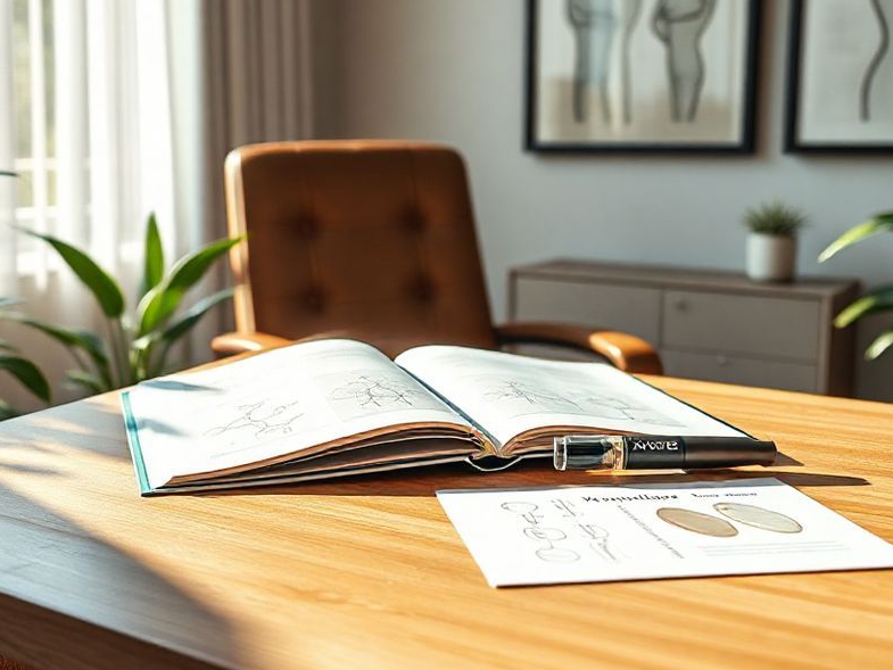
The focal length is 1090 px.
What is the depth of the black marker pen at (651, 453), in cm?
91.3
